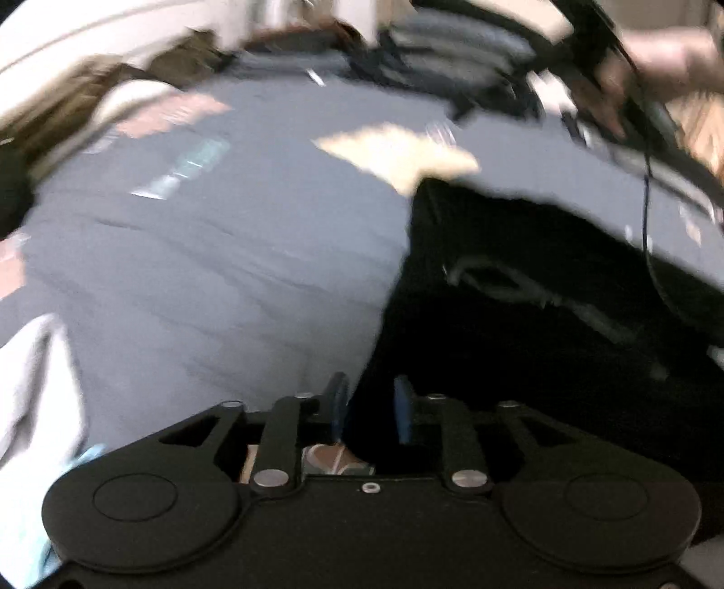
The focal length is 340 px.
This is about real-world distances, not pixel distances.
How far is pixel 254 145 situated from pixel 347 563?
21.00 inches

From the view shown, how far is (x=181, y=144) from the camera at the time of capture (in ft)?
1.510

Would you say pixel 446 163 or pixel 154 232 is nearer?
pixel 154 232

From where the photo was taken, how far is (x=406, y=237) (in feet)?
1.131

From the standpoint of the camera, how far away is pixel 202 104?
1.988 ft

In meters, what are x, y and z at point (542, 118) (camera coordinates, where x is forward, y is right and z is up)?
(0.686, 0.437, 0.445)

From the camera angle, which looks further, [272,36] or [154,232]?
[272,36]

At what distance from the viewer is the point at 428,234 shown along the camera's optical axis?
32.6 centimetres

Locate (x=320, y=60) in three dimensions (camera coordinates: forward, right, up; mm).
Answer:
(718, -127, 610)

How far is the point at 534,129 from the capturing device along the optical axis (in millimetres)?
645

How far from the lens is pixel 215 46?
0.796m

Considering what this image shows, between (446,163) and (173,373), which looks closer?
(173,373)

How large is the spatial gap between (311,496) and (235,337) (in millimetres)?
214

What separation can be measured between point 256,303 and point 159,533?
0.244 m

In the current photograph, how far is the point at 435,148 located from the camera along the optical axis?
1.672 ft

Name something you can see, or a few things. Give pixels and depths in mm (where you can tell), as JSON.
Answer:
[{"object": "grey bedspread", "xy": [217, 272], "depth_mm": 289}, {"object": "black garment", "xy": [566, 317]}]

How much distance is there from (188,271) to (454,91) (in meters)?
0.707

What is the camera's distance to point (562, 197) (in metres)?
0.452
